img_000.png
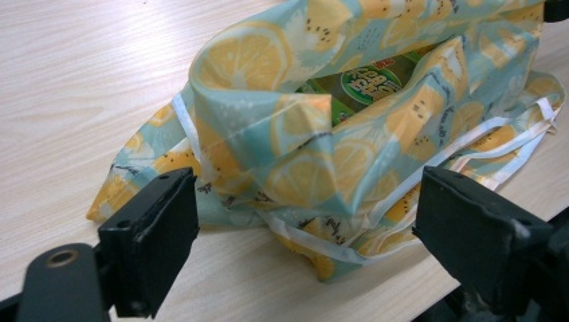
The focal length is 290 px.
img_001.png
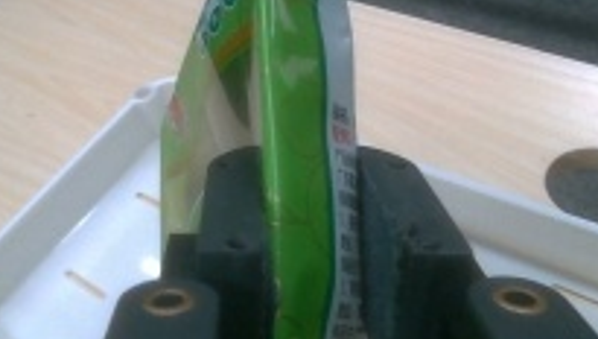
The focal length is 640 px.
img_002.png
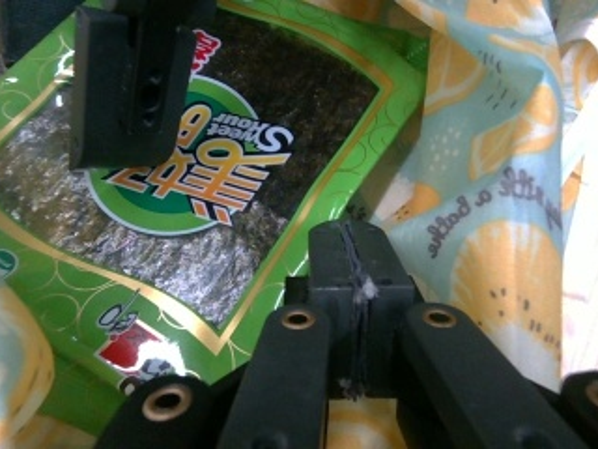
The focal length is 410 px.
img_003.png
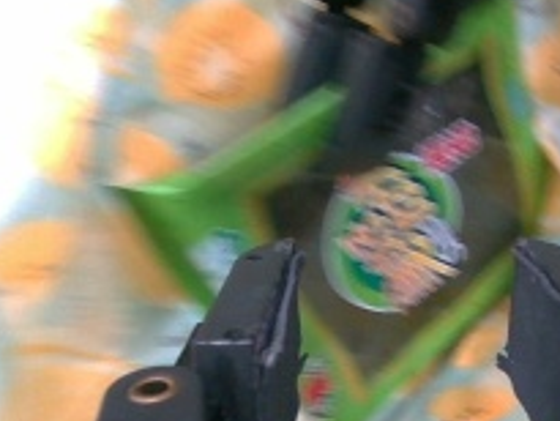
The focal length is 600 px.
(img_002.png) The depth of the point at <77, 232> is 0.110 metres.
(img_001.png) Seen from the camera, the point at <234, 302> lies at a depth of 0.076 metres.
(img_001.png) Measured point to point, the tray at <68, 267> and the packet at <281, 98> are 0.318 metres apart.
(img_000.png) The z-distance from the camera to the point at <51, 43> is 0.277 metres.
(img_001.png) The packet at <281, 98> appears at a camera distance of 0.087 metres.
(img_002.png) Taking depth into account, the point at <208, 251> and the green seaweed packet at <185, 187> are 0.020 metres apart.
